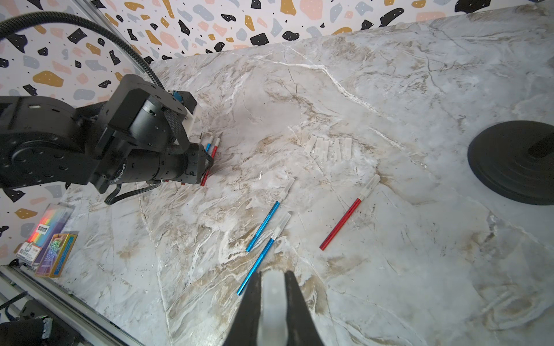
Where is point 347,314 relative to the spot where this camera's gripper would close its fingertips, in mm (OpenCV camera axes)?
(97, 124, 160)

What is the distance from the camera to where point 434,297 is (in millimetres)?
236

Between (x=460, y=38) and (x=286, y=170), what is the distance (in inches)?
16.46

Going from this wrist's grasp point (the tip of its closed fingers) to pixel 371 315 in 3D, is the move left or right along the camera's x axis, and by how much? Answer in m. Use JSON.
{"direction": "right", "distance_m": 0.125}

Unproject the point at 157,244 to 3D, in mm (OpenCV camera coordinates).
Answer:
(-236, 138, 396)

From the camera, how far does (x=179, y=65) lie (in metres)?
0.692

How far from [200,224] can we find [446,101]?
49.4 centimetres

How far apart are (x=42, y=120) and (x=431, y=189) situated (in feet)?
1.526

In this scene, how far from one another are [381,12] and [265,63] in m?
0.300

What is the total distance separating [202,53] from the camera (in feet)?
2.256

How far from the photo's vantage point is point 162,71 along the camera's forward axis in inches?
27.99

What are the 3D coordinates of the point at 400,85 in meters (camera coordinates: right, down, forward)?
(0.248, -0.156, 0.377)

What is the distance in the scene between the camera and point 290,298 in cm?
7.5

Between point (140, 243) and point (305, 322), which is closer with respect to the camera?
point (305, 322)

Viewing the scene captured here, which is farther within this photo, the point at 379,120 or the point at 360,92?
the point at 360,92

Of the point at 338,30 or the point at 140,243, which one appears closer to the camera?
the point at 140,243

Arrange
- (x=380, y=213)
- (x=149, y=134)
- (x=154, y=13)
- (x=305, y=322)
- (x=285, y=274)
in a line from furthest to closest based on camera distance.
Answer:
1. (x=154, y=13)
2. (x=380, y=213)
3. (x=149, y=134)
4. (x=285, y=274)
5. (x=305, y=322)

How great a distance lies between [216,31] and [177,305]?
2.229ft

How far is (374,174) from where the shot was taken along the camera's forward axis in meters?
0.320

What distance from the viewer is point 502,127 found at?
28.1cm

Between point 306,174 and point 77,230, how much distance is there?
58.7 cm

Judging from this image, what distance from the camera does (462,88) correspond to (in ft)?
1.100

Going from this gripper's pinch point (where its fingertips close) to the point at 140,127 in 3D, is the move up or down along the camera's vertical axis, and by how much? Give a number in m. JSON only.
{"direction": "up", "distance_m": 0.098}

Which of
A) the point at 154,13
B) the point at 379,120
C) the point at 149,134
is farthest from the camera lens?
the point at 154,13

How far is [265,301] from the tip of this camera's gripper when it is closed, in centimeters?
2.2

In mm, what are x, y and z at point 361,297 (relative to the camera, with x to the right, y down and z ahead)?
(118, 156, 258)

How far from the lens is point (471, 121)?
12.14 inches
